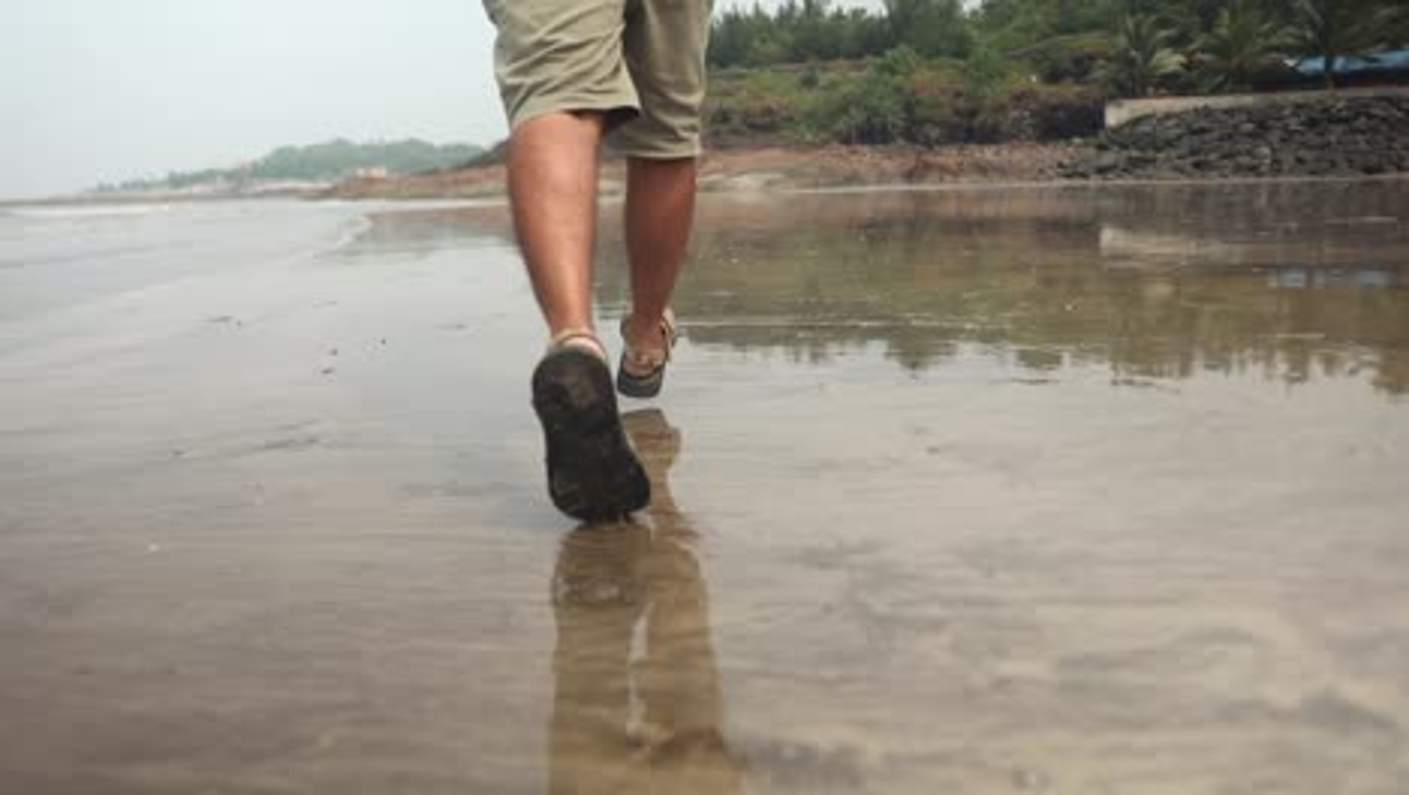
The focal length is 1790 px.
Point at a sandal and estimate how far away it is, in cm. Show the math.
Pixel: (585, 432)
Edges: (561, 335), (606, 516)
Size in the image = sqrt((606 - 561)^2 + (516 - 335)^2) = 187 px
Physical size: about 27.0 cm
Distance = focal length * physical size / size in the image = 1790 * 27.0 / 187 = 258.4 cm
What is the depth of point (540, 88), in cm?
277.0
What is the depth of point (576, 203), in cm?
272.5
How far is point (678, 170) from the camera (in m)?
3.32
